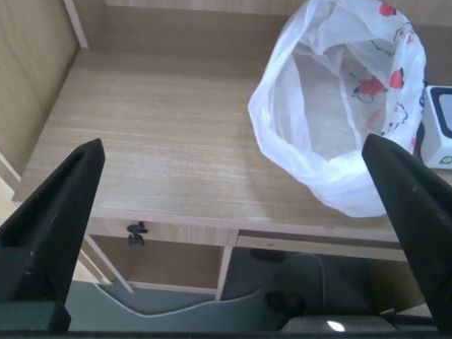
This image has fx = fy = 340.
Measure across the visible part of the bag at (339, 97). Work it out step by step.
Real span ≈ 21.2 cm
Endpoints: (267, 65), (416, 131)
Span in pixels = √((416 - 267)² + (131 - 65)²) = 163 px
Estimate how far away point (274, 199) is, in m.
0.465
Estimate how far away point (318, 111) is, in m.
0.550
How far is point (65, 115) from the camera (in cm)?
54.2
